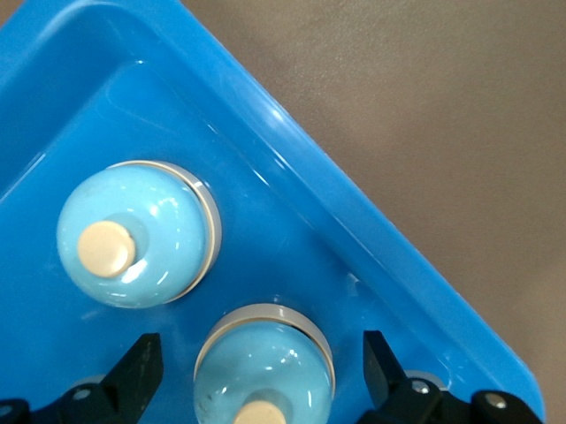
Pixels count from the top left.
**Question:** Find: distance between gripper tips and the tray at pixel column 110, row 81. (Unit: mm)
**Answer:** Distance is 136 mm.

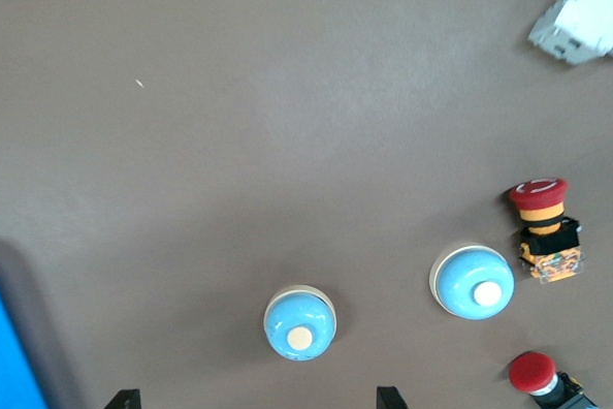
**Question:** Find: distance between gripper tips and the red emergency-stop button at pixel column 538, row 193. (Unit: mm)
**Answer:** Distance is 262 mm.

